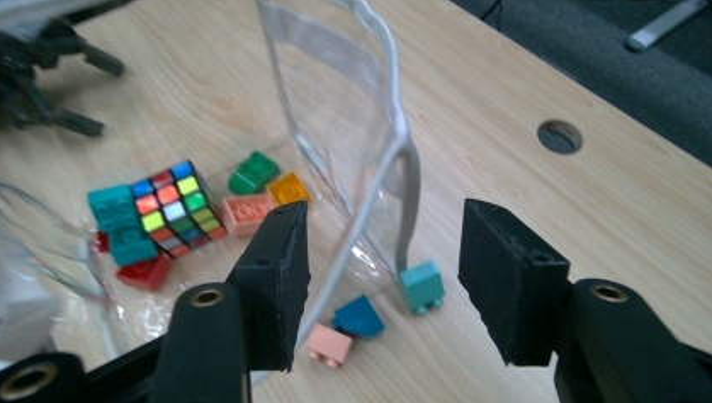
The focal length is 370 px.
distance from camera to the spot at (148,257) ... 0.32 metres.
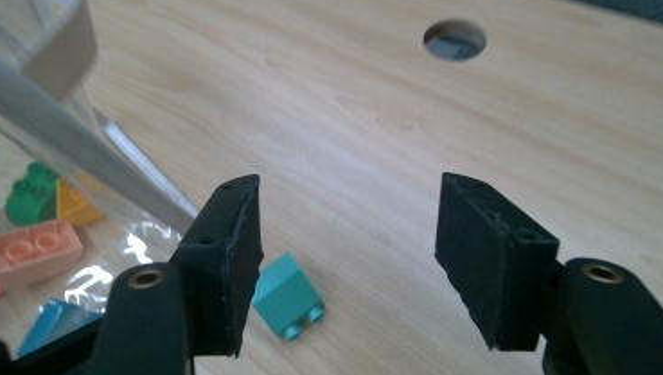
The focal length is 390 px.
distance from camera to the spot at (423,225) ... 0.25 metres.
